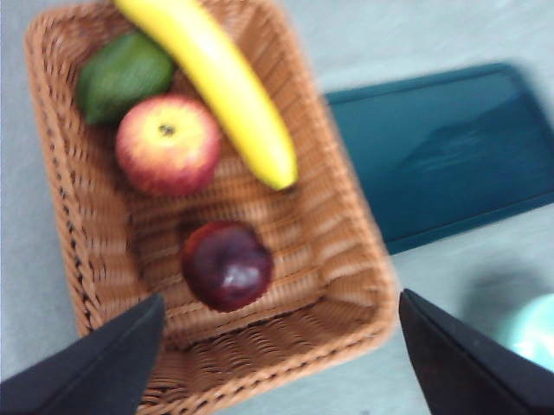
Measure how far the round red-and-yellow apple located at x=167, y=143 sits above or below the gripper's centerline in the wrist view. (Unit: millimeters)
up: 22
For the long yellow banana located at x=212, y=82, give the up-or-down offset from the gripper's boresight in the wrist image. (Unit: millimeters)
up: 56
Given the gripper's current pointing direction, how far ahead of the fingertips is the round red-and-yellow apple located at x=167, y=143? (Unit: millimeters)
145
Is the tool tip left of the long yellow banana located at x=212, y=82?
no
Right or left: which way to slide the gripper toward the round red-and-yellow apple located at x=167, y=143?
left
What's the along-axis gap between the gripper tips and the long yellow banana located at x=212, y=82? (Unit: millimeters)
196
